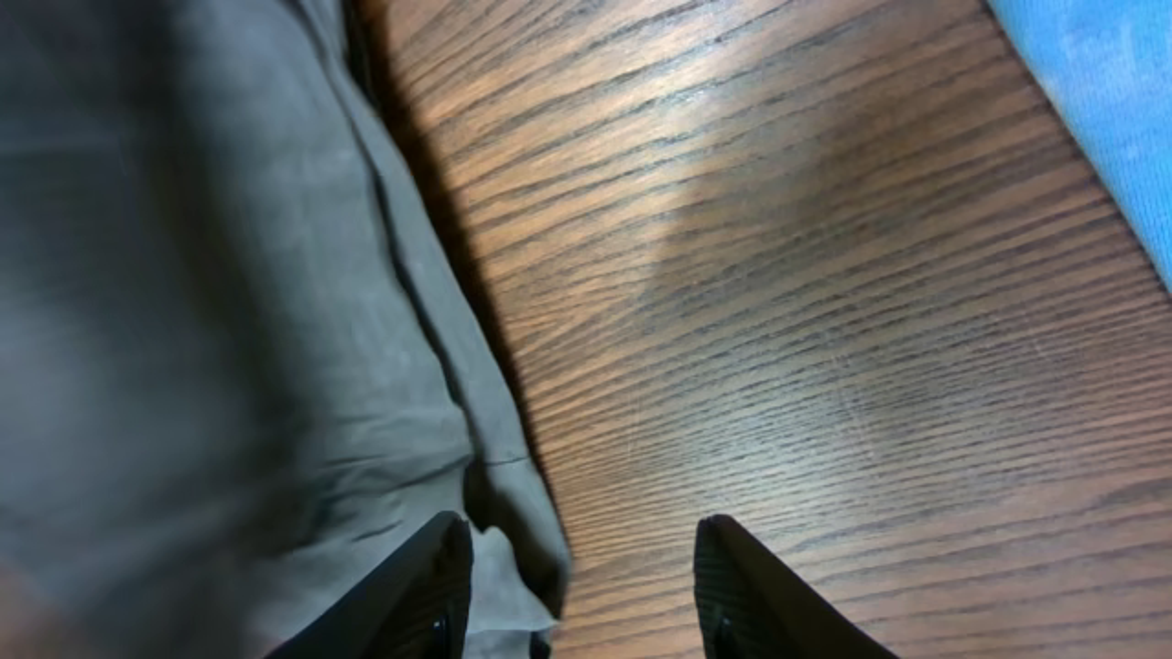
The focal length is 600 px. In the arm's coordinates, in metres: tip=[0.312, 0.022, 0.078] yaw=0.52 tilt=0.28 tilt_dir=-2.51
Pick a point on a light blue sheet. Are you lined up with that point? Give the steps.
Light blue sheet: pixel (1092, 44)
Spot straight below the gripper: (665, 319)
Offset right in the image ≈ 0.079 m
Offset up in the image ≈ 0.072 m
Image right, in the arm's axes = (cos(yaw), sin(yaw)) = (cos(0.52), sin(0.52)) = (0.868, 0.497)
Image up, in the arm's axes = (-sin(yaw), cos(yaw)) = (-0.497, 0.868)
Move = offset right × image right + offset up × image up = 0.079 × (0.868, 0.497) + 0.072 × (-0.497, 0.868) = (0.033, 0.102) m
Target = tip + move = (0.312, 0.022) + (0.033, 0.102) = (0.345, 0.124) m
Distance to move = √(0.033² + 0.102²) = 0.107 m
Lined up (within 0.02 m)? 0.107 ≥ 0.02, so no
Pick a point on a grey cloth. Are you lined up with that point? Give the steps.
Grey cloth: pixel (259, 409)
Spot straight below the gripper: (665, 319)
Offset right in the image ≈ -0.147 m
Offset up in the image ≈ -0.053 m
Image right, in the arm's axes = (cos(yaw), sin(yaw)) = (cos(0.52), sin(0.52)) = (0.868, 0.497)
Image up, in the arm's axes = (-sin(yaw), cos(yaw)) = (-0.497, 0.868)
Move = offset right × image right + offset up × image up = -0.147 × (0.868, 0.497) + (-0.053) × (-0.497, 0.868) = (-0.101, -0.119) m
Target = tip + move = (0.312, 0.022) + (-0.101, -0.119) = (0.211, -0.097) m
Distance to move = √((-0.101)² + (-0.119)²) = 0.156 m
Lined up (within 0.02 m)? 0.156 ≥ 0.02, so no
